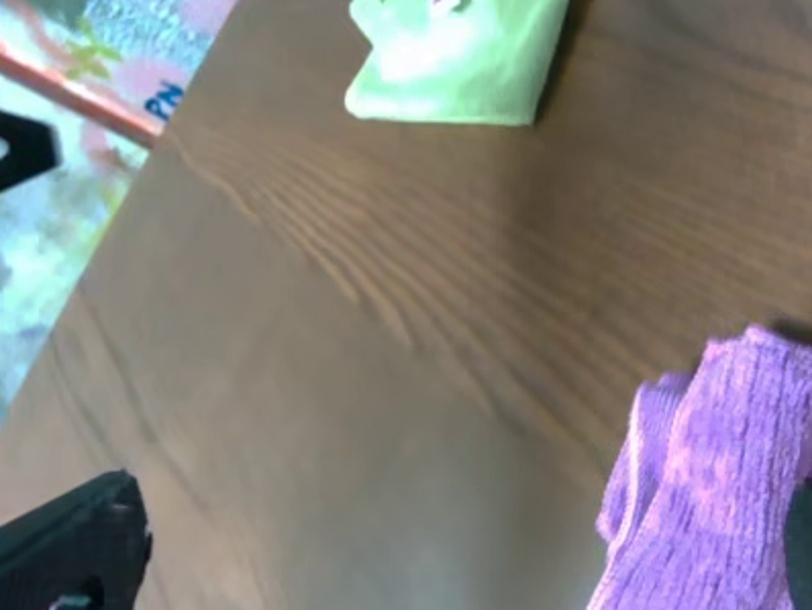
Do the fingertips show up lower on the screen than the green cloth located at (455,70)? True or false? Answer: true
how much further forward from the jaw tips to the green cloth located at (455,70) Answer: 36.3 centimetres
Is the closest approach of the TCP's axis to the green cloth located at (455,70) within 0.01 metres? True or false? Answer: false
